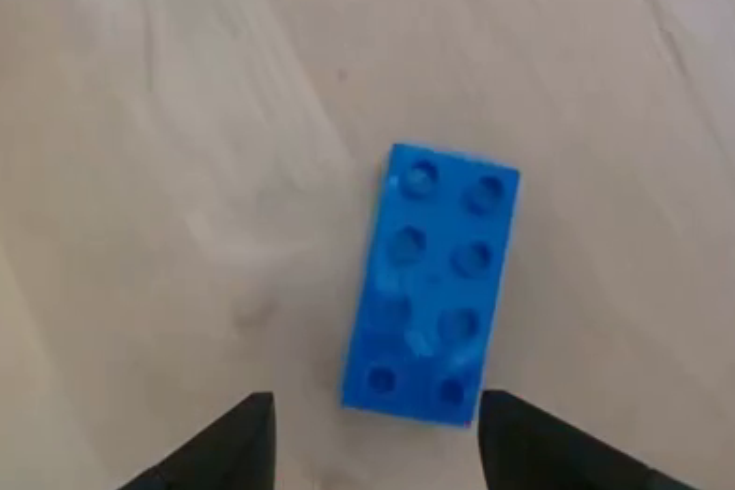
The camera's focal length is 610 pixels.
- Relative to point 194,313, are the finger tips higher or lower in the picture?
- In the picture, the finger tips appear lower than point 194,313.
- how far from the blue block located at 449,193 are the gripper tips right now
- Estimated at 2.3in.
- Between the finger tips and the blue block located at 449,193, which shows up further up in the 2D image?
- The blue block located at 449,193 is further up in the 2D image.
